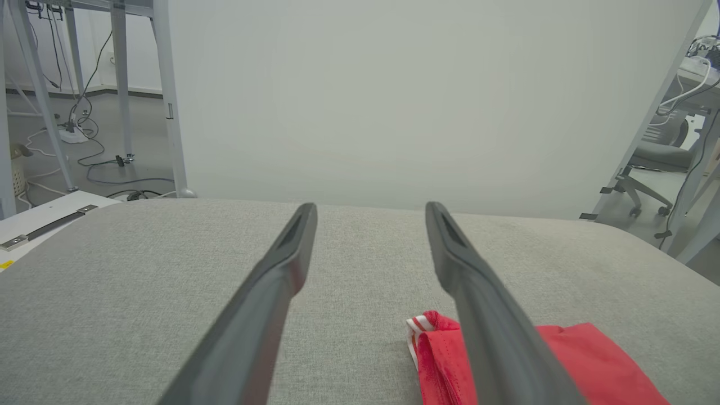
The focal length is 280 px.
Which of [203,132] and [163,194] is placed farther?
[163,194]

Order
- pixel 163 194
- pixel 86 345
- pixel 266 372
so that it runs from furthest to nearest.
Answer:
pixel 163 194 → pixel 86 345 → pixel 266 372

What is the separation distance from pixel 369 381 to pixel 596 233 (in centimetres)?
58.5

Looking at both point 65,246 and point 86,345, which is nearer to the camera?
point 86,345

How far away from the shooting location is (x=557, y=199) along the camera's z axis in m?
0.80

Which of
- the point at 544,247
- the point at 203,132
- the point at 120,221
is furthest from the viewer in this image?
the point at 203,132

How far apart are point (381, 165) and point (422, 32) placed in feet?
1.02

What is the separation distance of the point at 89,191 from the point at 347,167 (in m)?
1.13

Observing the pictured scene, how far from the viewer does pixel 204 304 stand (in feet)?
0.86

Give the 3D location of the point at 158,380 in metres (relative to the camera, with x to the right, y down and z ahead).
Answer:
(-0.154, 0.144, 0.200)

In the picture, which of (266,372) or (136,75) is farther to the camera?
(136,75)

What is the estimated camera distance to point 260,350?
0.06 meters

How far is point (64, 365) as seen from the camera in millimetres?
196

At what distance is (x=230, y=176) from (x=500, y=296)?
72.4 centimetres

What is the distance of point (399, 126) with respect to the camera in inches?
26.14

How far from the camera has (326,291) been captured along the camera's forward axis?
0.978 ft

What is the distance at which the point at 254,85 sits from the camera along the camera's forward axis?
23.57 inches

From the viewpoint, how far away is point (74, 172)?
3.885 ft

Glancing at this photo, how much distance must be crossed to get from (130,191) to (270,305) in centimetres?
136.6

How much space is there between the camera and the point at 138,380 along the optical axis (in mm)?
198

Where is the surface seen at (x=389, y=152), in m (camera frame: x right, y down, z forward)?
(0.077, -0.104, 0.692)

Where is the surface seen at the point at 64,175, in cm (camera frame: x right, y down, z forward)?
(-117.0, -7.1, 103.0)

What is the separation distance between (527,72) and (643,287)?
1.606ft
